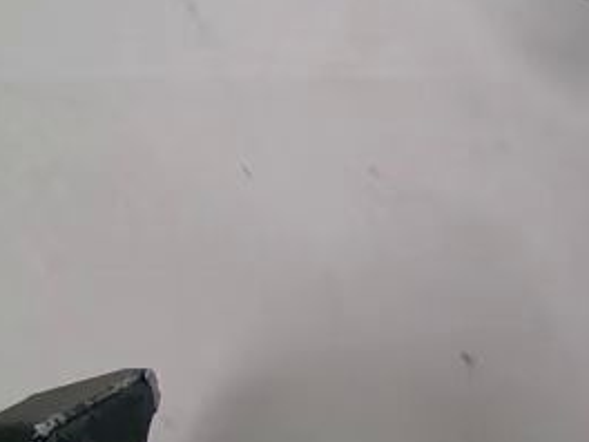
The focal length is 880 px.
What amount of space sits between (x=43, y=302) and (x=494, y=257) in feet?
0.262

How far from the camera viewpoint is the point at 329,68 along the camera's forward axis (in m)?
0.168

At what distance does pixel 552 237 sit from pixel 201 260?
73 millimetres

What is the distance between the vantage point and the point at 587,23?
0.701 feet

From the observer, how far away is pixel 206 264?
0.134m

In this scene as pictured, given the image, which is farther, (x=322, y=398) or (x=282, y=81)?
(x=282, y=81)

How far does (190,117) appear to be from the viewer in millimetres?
149

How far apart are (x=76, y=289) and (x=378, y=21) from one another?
8.9cm

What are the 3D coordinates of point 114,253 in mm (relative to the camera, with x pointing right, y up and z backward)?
(-25, -5, -130)

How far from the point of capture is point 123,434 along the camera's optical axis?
90 mm

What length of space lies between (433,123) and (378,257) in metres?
0.037

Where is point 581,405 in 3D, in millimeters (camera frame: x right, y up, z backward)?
(51, -32, -148)

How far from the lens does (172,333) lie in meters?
0.126

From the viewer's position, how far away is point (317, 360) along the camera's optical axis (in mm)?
132

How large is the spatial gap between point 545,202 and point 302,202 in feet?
0.179

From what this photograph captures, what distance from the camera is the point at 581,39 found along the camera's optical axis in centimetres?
20.9

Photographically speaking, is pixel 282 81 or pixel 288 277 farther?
pixel 282 81

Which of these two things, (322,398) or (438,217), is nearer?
(322,398)

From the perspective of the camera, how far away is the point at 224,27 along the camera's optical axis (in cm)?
16.3

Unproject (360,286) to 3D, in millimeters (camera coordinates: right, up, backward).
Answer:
(11, -11, -143)

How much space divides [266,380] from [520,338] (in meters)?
0.050
